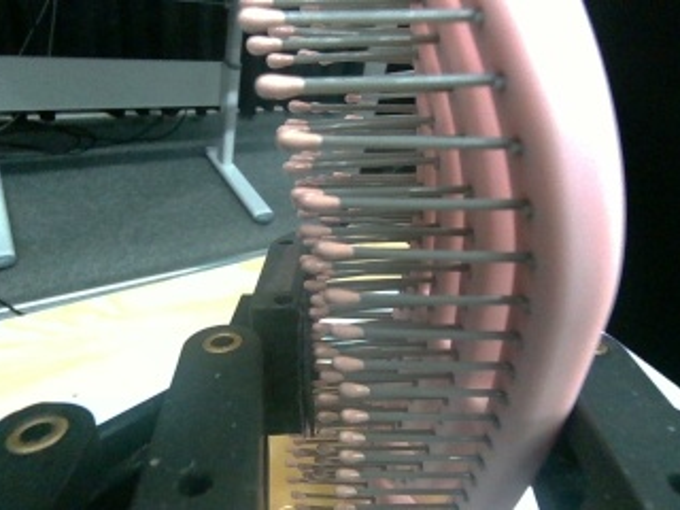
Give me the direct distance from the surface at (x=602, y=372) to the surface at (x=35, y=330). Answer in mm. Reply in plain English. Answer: A string stretched from the surface at (x=602, y=372) to the surface at (x=35, y=330) would measure 353 millimetres.
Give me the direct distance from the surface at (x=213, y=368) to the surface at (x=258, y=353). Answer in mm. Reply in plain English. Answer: A string stretched from the surface at (x=213, y=368) to the surface at (x=258, y=353) would measure 7 millimetres.
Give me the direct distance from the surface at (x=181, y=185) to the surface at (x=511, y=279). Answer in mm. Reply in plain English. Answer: A string stretched from the surface at (x=181, y=185) to the surface at (x=511, y=279) would measure 1665 millimetres.
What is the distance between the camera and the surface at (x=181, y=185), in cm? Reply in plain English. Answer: The surface at (x=181, y=185) appears at a camera distance of 160.4 centimetres.
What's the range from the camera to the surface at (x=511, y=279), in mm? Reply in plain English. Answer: Measured from the camera, the surface at (x=511, y=279) is 61 millimetres away.
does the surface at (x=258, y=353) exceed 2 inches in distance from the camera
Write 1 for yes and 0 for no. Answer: 1
